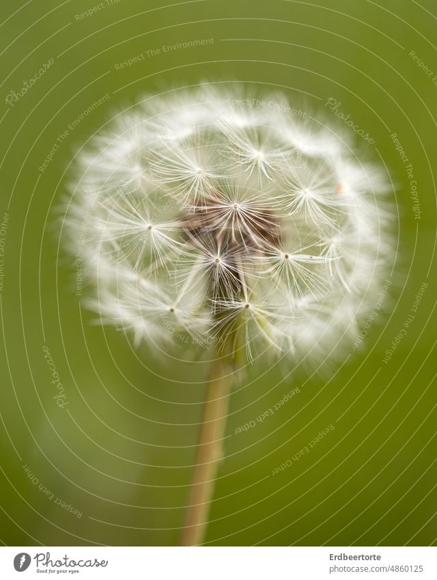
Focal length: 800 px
Question: Not the length, the width: how wide is the fluffy white sphere (millimetres)? Answer in JSON.
Answer: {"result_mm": 44}

Question: Not the length, the width: how wide is the dandelion stem @ <207, 451> (millimetres)? Answer in JSON.
Answer: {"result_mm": 3}

